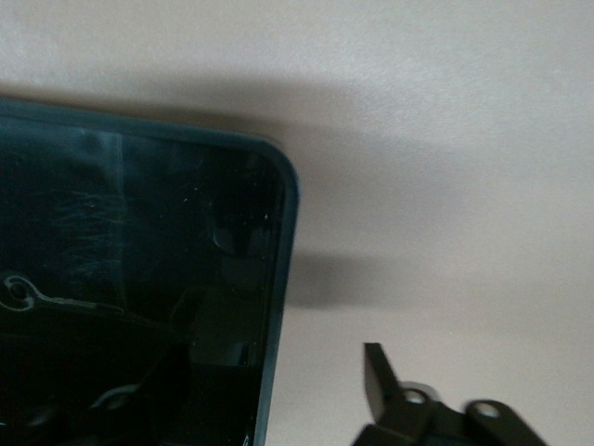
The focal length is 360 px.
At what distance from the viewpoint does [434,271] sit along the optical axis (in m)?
0.199

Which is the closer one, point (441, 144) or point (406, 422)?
point (406, 422)

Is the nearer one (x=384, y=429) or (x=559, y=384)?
(x=384, y=429)

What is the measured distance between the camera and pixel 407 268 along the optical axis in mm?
199

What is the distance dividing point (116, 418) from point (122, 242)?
0.292 feet

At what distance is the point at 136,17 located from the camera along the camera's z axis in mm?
163

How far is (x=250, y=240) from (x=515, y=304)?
156mm

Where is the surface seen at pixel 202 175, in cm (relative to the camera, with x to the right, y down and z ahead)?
(-4.3, -2.2, 16.1)

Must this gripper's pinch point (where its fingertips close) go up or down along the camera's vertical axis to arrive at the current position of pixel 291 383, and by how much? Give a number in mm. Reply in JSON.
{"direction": "down", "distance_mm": 41}

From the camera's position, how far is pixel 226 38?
0.541 feet

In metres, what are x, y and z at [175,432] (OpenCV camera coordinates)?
(-0.073, 0.123, 0.211)

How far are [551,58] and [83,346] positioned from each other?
10.55 inches

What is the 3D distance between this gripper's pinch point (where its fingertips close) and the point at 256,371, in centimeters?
3.4

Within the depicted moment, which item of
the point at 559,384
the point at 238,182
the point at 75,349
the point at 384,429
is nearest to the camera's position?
the point at 384,429

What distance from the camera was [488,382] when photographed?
0.222 m

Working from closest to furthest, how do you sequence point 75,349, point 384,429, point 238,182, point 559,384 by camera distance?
point 384,429
point 238,182
point 75,349
point 559,384

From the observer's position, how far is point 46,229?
167 millimetres

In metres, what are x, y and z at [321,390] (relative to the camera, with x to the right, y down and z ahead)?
(0.014, 0.106, 0.228)

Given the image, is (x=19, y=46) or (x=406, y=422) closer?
(x=406, y=422)

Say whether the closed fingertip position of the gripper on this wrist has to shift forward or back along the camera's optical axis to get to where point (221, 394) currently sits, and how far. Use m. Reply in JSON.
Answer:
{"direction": "forward", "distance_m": 0.037}

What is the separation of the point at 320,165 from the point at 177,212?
73 millimetres

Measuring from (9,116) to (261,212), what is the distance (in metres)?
0.115

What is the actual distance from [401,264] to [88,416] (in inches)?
6.10

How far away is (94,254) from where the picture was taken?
171mm

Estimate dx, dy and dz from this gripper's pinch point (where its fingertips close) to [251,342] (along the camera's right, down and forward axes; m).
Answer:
(-0.014, 0.002, 0.024)

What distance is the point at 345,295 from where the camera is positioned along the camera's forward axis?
0.675ft

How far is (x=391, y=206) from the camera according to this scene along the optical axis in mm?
188
